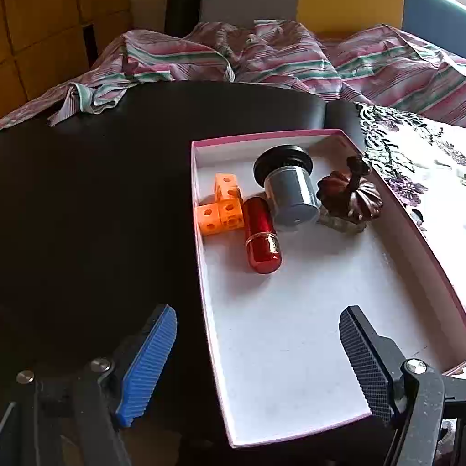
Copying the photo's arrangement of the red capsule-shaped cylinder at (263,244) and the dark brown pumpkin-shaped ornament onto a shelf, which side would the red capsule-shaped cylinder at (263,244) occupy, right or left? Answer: left
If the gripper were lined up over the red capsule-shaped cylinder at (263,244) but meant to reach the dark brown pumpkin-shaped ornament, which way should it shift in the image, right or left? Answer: right
